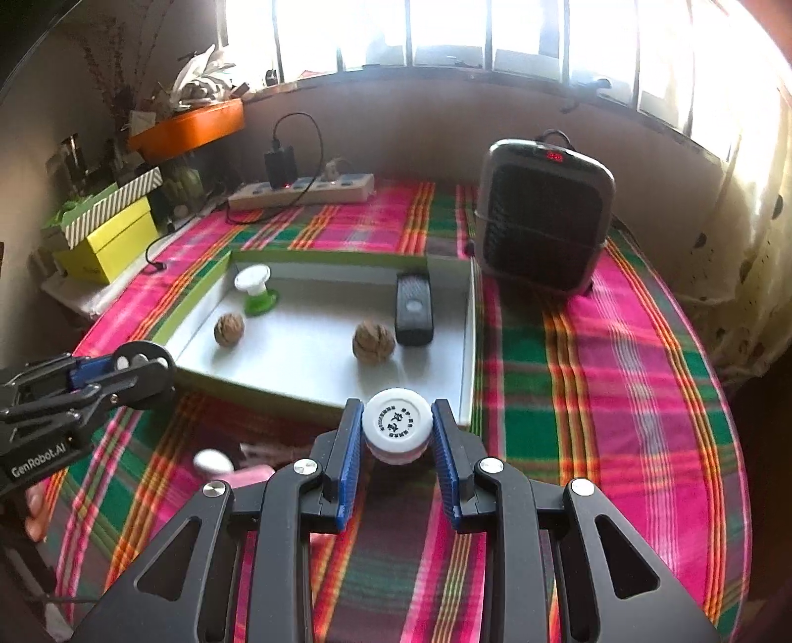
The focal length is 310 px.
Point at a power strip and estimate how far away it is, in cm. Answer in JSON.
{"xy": [350, 188], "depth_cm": 41.5}
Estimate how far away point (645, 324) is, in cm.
23.2
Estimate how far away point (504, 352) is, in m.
0.218
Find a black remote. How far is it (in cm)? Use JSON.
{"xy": [414, 293], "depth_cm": 23.1}
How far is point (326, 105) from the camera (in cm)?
46.0
